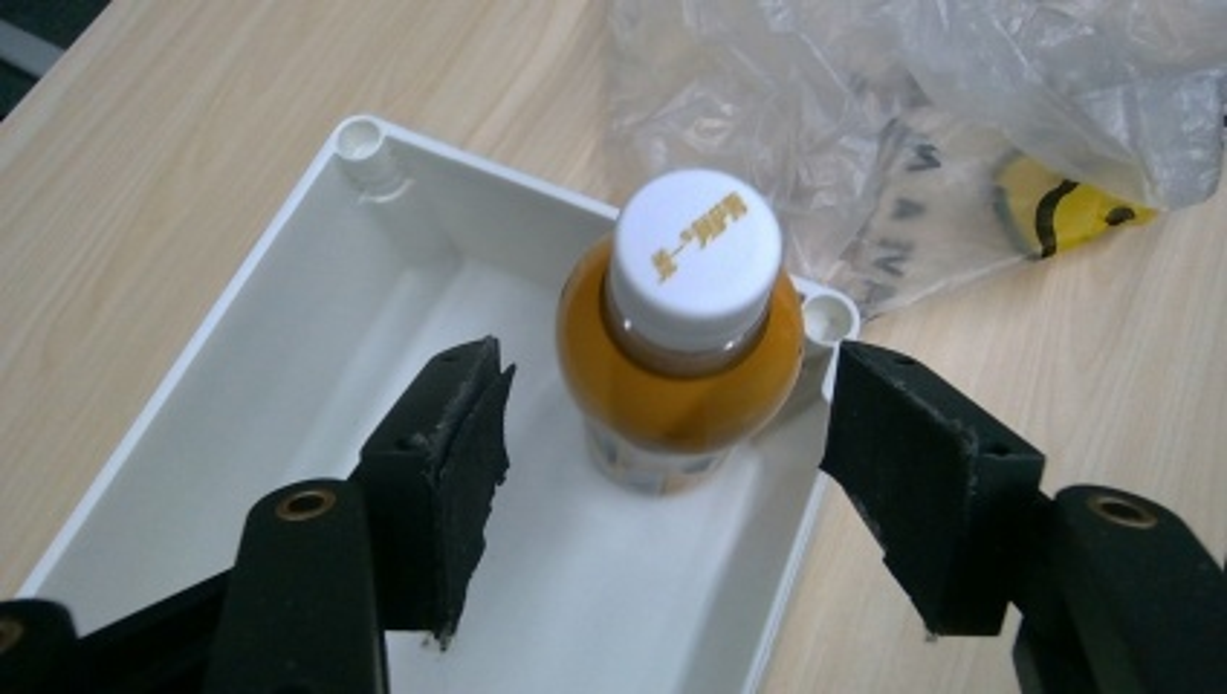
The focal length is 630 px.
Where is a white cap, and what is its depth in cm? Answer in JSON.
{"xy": [695, 261], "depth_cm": 10.6}
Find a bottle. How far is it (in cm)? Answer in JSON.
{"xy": [678, 336], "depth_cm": 11.1}
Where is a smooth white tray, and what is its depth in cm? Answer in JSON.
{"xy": [421, 247], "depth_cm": 27.7}
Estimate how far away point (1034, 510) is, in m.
0.069
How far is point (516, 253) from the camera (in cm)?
26.3
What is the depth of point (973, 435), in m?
0.072
